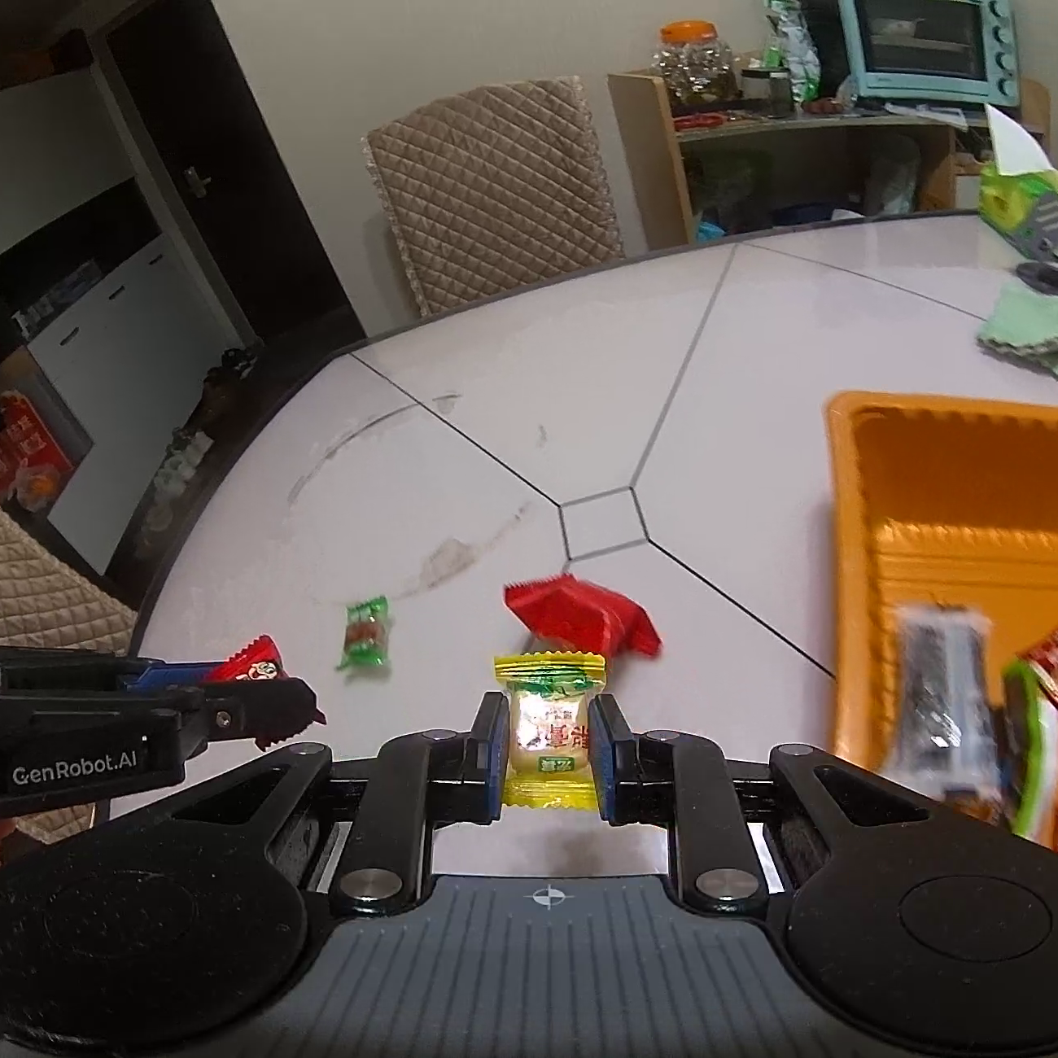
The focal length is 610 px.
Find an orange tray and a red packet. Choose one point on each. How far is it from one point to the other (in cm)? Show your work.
Orange tray: at (957, 481), depth ≈ 25.8 cm
Red packet: at (579, 623), depth ≈ 26.9 cm
Gap across the image ≈ 20.6 cm
Depth gap = 26.9 - 25.8 = 1.1 cm
Distance = √(gap across the image² + depth gap²) = √(20.6² + 1.1²) = 20.6 cm
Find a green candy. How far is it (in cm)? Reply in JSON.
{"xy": [367, 640], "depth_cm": 32.0}
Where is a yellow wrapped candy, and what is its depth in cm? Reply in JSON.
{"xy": [550, 729], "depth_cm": 14.2}
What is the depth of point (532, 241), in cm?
108.1
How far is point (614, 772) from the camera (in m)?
0.099
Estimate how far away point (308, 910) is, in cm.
5.2
